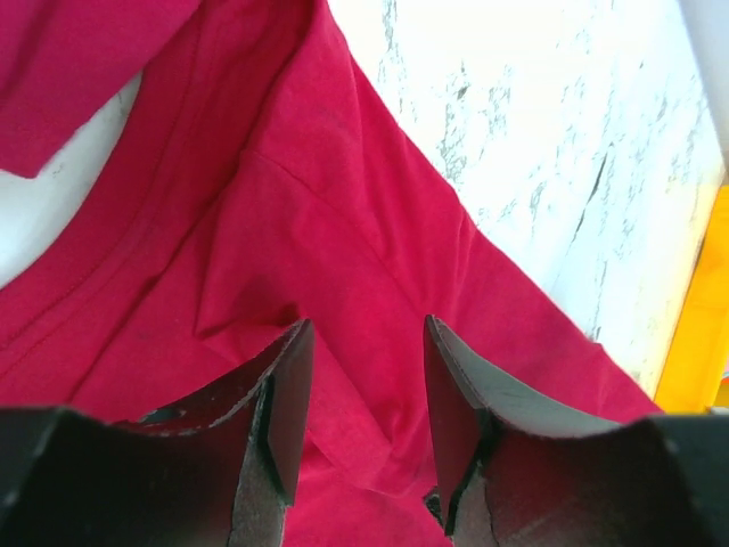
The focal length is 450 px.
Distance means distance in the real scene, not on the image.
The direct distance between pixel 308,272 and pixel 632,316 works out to seventeen inches.
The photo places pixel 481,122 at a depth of eleven inches.
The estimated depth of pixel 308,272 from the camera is eight inches.
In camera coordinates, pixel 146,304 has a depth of seven inches.
